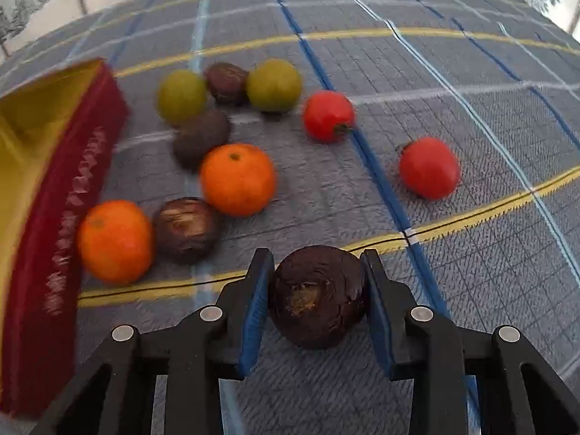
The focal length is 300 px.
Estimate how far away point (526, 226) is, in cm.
14.7
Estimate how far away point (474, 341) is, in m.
0.067
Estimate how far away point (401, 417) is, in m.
0.091
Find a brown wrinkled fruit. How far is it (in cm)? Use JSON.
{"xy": [187, 226], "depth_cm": 12.4}
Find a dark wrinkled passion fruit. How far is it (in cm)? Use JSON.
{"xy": [317, 290], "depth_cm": 9.7}
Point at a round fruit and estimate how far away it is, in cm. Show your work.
Pixel: (236, 173)
Edges: (200, 180), (275, 180)
Span in pixels = 275 − 200 = 75 px
Actual span ≈ 3.6 cm
Depth = focal length × actual span / span in pixels = 300 × 3.6 / 75 = 14.4 cm
